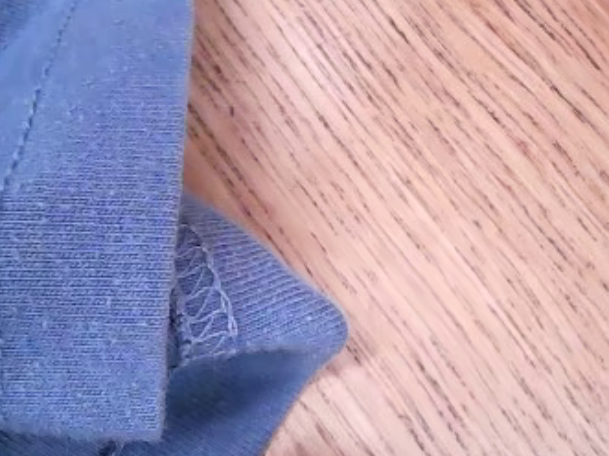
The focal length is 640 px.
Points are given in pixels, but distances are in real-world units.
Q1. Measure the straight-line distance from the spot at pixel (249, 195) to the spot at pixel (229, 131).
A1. 1.1 cm

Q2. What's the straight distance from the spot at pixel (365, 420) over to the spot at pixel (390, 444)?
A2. 0.5 cm

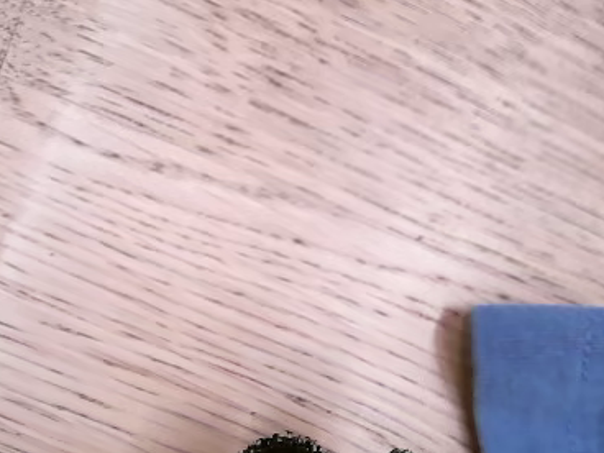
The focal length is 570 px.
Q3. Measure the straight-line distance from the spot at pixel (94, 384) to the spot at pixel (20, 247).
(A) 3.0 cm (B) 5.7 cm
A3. A

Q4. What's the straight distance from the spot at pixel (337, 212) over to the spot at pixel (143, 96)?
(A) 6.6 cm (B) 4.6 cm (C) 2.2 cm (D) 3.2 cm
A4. B

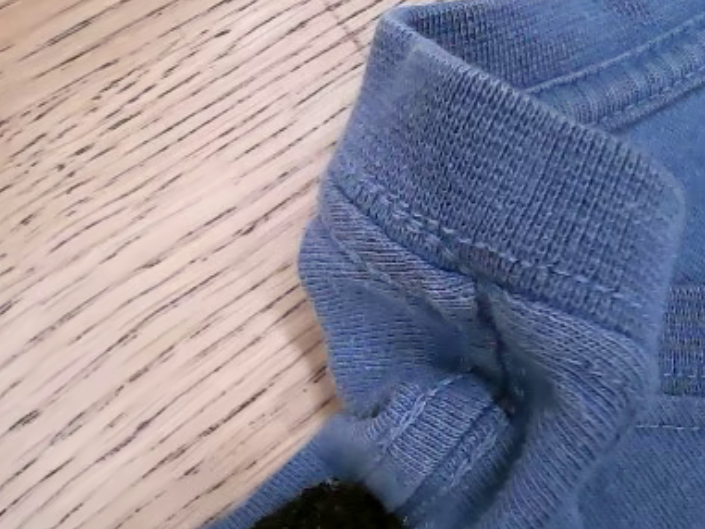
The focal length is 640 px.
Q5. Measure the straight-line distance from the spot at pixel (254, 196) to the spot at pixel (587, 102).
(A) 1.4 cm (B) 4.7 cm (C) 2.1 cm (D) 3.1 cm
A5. B

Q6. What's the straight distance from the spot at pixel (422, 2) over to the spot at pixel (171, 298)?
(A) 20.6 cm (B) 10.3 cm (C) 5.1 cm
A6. C

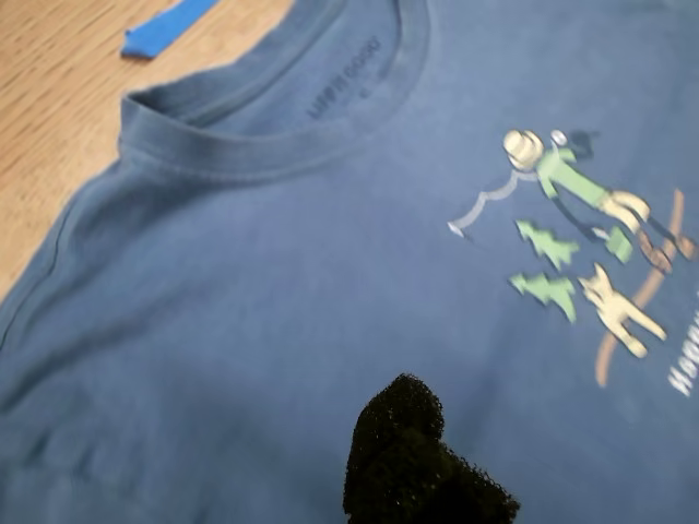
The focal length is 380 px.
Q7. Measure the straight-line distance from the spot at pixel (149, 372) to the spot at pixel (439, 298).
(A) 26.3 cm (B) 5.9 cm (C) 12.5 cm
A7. C

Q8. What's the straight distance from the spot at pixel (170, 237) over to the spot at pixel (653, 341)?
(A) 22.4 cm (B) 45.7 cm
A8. A

